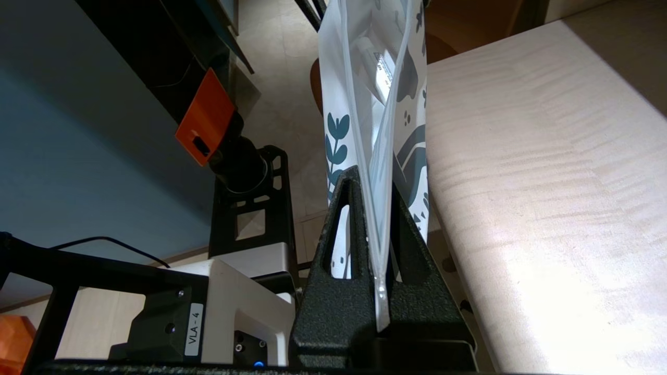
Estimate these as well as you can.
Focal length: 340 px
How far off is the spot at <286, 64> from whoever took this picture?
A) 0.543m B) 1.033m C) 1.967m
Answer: C
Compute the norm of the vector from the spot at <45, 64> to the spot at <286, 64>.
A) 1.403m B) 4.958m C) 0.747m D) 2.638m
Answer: A
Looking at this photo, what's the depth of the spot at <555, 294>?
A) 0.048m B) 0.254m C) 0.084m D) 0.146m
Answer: B
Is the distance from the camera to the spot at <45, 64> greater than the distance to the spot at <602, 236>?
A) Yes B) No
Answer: A
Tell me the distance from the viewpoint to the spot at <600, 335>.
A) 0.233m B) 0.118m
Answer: A
